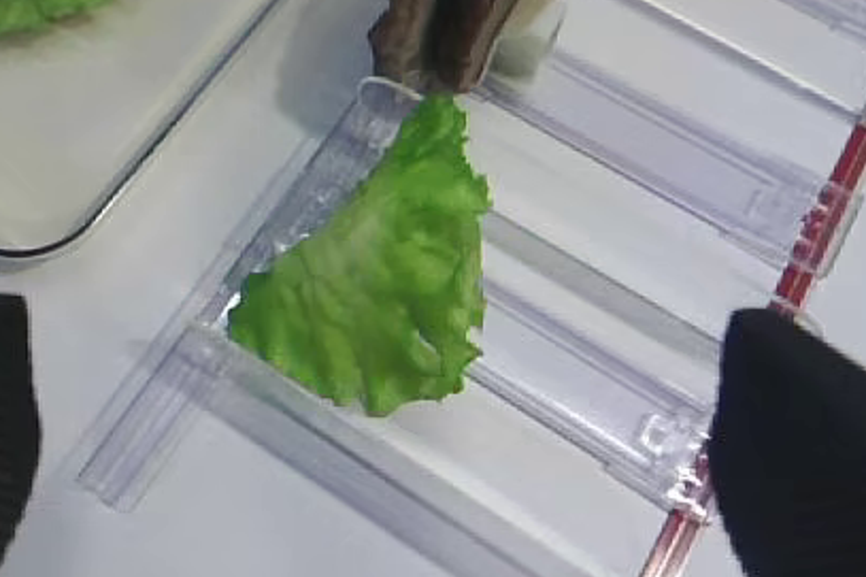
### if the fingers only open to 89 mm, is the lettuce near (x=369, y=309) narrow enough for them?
yes

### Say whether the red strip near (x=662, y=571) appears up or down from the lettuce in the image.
down

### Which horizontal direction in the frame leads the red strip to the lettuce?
left

